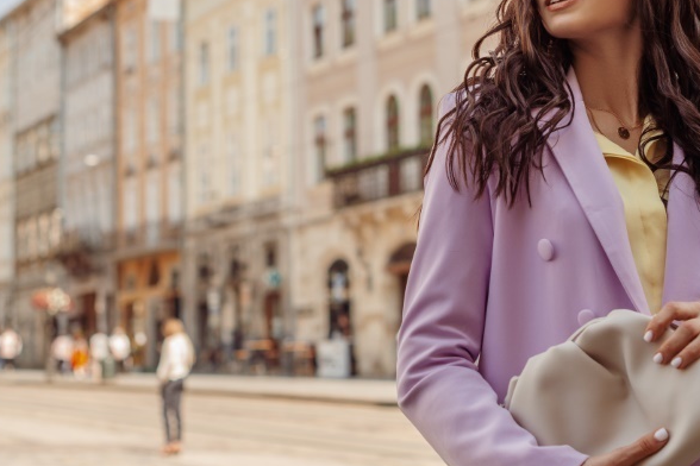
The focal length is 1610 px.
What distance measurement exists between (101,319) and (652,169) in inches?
2248

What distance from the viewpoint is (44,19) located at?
224 feet

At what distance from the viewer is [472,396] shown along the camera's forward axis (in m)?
2.06

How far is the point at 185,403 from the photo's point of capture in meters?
29.8

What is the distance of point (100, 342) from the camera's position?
4565cm

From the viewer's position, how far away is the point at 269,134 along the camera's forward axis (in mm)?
45995

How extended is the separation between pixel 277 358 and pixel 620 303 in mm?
40921

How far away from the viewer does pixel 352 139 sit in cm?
4231

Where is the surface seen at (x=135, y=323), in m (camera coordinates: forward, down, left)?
(56.10, 3.14, 7.41)

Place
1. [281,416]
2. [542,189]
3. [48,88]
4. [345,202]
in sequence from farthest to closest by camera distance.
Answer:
[48,88] → [345,202] → [281,416] → [542,189]

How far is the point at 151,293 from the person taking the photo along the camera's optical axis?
54.4 metres

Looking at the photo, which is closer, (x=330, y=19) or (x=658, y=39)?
(x=658, y=39)

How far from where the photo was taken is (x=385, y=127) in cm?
4076

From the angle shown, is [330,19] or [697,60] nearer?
[697,60]

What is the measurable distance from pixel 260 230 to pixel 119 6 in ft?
52.4

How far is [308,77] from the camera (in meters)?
44.4

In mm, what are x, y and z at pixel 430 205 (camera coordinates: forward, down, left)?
(2173, -38, -109)

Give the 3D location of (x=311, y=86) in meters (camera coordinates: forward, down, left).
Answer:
(44.23, -4.05, 1.06)

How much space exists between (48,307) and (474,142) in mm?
54410

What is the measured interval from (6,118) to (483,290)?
73677 mm

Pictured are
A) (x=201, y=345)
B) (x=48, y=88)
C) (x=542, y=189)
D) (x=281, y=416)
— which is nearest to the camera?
(x=542, y=189)

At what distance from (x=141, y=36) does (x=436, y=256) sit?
54.7 m

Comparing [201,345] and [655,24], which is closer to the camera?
[655,24]
